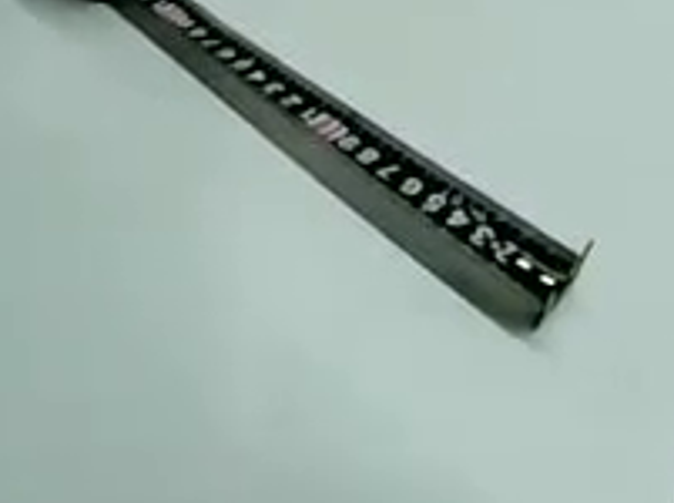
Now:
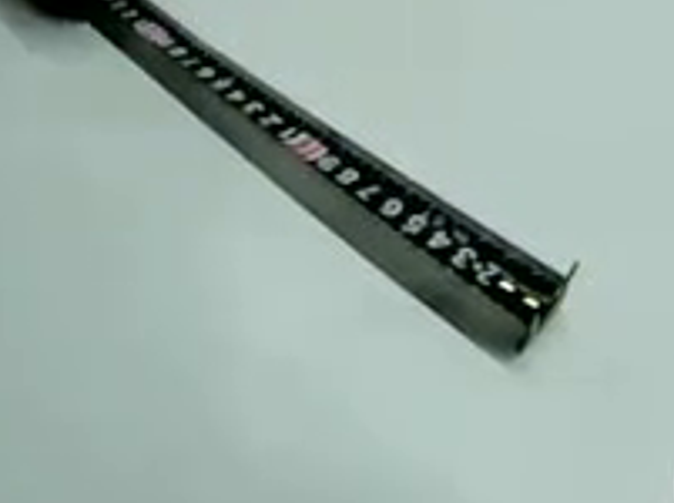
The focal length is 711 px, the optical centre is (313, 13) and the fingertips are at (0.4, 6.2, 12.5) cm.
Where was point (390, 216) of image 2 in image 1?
[410, 194]
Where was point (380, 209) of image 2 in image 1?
[400, 188]
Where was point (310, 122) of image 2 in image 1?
[330, 102]
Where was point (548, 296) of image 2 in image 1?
[563, 274]
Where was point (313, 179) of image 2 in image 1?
[335, 158]
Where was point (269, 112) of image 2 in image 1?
[290, 92]
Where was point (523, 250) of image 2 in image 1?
[539, 230]
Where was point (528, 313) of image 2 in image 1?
[544, 291]
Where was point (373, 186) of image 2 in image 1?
[393, 165]
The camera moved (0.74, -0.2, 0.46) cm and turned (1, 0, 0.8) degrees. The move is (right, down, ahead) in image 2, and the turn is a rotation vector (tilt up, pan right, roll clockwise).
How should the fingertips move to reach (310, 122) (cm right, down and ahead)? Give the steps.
In image 1: (330, 102)
Lens distortion: small
Without the rotation = (330, 102) rotated by (-1, 0, -0.8) degrees = (331, 114)
Parallax in x = 331 − 310 = 21 px
Pixels from centre = 331 − 313 = 18 px
Depth = (focal length × move right − pixels from centre × move ahead) ÷ parallax = (711 × 0.74 − 18 × 0.46) ÷ 21 = (526.14 − 8.28) ÷ 21 = 517.86 ÷ 21 = 24.7 cm
Right of the camera = (x − centre x) × depth ÷ focal length = (310 − 313) × 24.7 ÷ 711 = -0.1 cm
Down from the camera = (y − centre y) × depth ÷ focal length = (122 − 13) × 24.7 ÷ 711 = 3.8 cm
From the fingertips = (right, down, depth) − fingertips = (-0.1, 3.8, 24.7) − (0.4, 6.2, 12.5) = (-0.5, -2.4, 12.2) cm
Would the fingertips close on that exact spot? no
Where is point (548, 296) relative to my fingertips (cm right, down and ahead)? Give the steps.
In image 1: (563, 274)
Lens distortion: too large to triangulate
Depth ≈ 18.8 cm
Right of the camera ≈ 6.8 cm
Down from the camera ≈ 8.3 cm
From the fingertips = (right, down, depth) − fingertips = (6.8, 8.3, 18.8) − (0.4, 6.2, 12.5) = (6.4, 2.1, 6.3) cm
Would the fingertips close on that exact spot? no
